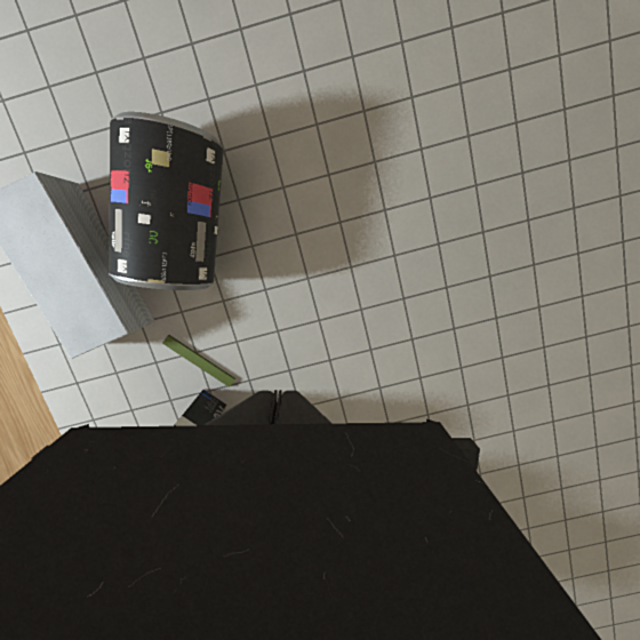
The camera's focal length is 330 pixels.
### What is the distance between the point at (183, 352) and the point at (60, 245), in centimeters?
12.5 centimeters

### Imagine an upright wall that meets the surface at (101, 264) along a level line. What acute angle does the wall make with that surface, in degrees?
0 degrees

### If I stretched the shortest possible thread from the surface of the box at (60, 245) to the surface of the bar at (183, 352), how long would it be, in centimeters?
1.6 centimeters

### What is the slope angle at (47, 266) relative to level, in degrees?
0 degrees

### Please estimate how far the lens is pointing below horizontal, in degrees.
78 degrees

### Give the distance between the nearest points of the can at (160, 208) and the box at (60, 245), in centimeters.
1.2 centimeters

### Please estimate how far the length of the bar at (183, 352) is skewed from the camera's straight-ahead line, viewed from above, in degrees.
51 degrees

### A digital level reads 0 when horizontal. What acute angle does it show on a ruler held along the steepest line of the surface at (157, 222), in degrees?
15 degrees

